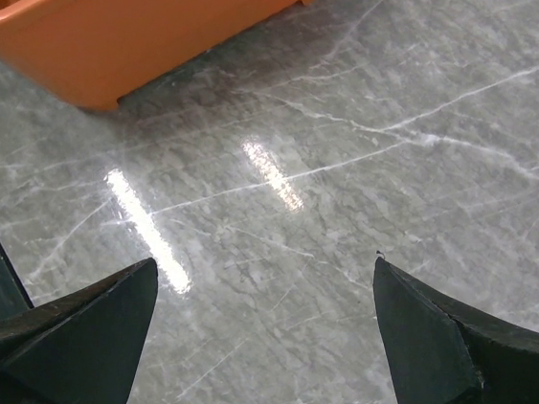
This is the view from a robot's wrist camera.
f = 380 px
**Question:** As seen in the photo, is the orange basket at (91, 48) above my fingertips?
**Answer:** yes

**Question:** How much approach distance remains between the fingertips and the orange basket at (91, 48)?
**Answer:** 23.4cm

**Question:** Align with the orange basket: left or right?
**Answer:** left

